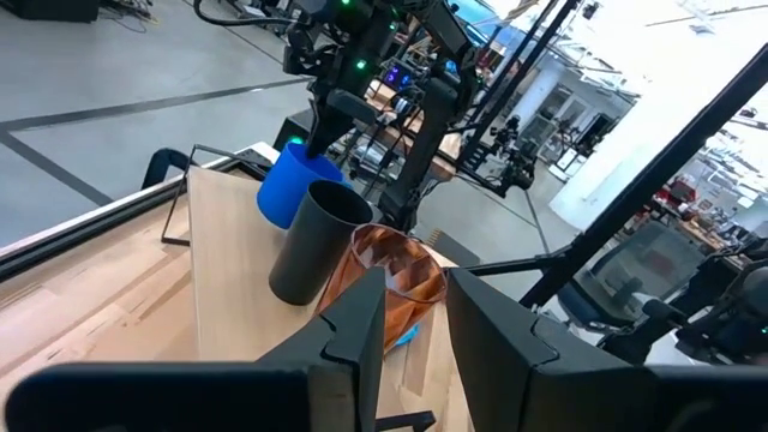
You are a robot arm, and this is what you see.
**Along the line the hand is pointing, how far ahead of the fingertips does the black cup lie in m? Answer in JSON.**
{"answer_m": 0.257}

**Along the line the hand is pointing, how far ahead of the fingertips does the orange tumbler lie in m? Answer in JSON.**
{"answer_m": 0.226}

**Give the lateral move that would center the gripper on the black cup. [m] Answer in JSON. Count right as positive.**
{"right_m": -0.072}

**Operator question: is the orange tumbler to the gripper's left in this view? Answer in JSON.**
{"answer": true}

